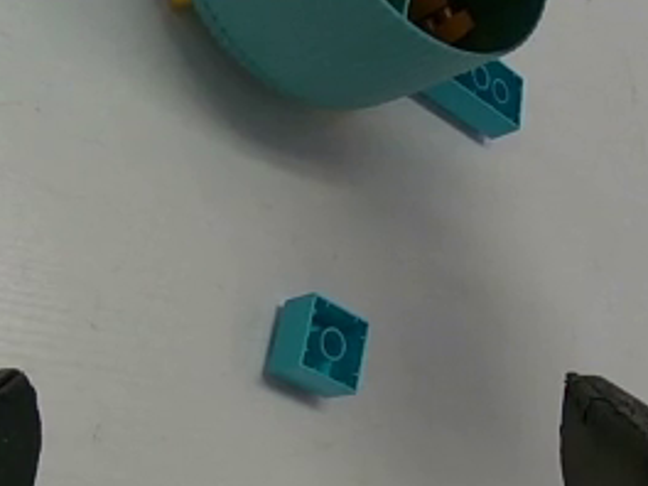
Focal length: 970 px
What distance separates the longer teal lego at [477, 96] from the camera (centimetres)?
It's 48.2cm away.
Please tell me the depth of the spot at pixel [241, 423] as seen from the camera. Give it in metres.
Roughly 0.370m.
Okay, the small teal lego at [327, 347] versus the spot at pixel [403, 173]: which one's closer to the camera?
The small teal lego at [327, 347] is closer to the camera.
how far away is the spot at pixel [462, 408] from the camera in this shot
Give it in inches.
Roughly 18.0in from the viewpoint.
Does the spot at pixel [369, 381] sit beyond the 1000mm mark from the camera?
No.
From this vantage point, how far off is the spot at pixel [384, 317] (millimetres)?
It's 436mm away.
